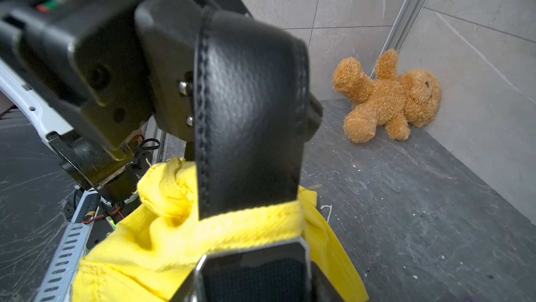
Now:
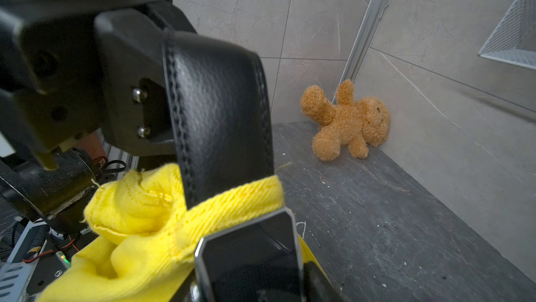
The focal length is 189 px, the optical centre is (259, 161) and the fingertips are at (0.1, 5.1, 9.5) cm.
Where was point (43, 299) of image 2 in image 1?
[91, 255]
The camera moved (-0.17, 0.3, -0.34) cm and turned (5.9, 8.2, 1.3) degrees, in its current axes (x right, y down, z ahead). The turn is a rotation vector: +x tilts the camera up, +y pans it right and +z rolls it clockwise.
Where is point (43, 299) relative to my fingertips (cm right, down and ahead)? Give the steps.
Match in image 1: (91, 255)
Lens distortion: small, but non-square pixels can throw off triangulation
Depth by eye ≈ 10.2 cm
Right of the camera ≈ -11.7 cm
Down from the camera ≈ 7.0 cm
From the fingertips = (right, down, depth) − fingertips = (-11.7, 7.0, 10.2) − (0.1, 5.1, 9.5) = (-11.8, 1.9, 0.7) cm
If I closed now, would that point be between the fingertips? no
